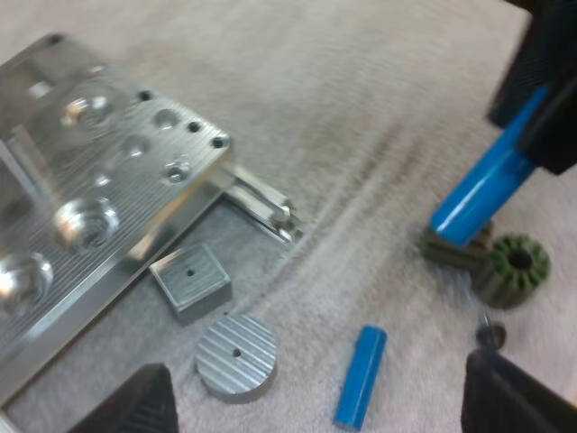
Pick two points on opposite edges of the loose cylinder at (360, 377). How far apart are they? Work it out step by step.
Actual span ≈ 1.8 cm
Endpoints: (346, 373), (374, 381)
Span in the image = √((374 − 346)² + (381 − 373)²) = 29 px
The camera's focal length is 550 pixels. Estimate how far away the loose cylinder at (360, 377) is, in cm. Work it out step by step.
Distance = focal length × actual span ÷ span in the image = 550 × 1.8 ÷ 29 = 34.1 cm
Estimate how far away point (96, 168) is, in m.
0.367
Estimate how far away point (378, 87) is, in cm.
48.9
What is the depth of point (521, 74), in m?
0.198
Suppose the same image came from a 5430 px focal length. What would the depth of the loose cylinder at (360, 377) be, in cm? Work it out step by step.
Distance = focal length × actual span ÷ span in the image = 5430 × 1.8 ÷ 29 = 337.0 cm
